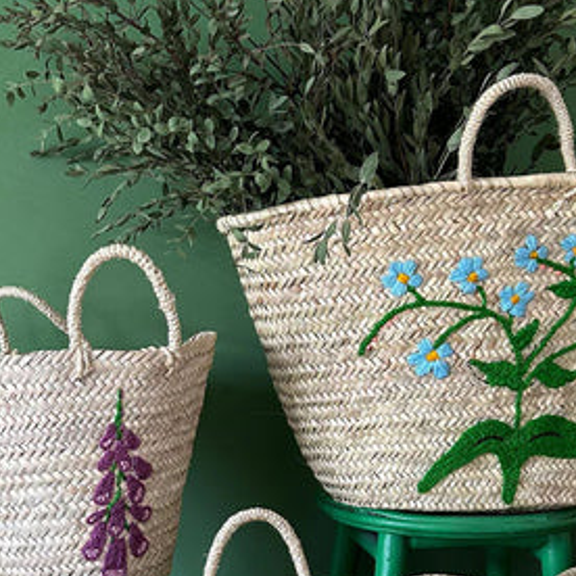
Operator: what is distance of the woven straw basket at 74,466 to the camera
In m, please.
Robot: 1.356m
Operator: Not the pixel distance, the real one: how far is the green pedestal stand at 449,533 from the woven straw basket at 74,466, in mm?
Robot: 361mm
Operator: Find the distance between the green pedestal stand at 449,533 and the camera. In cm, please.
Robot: 138.2cm
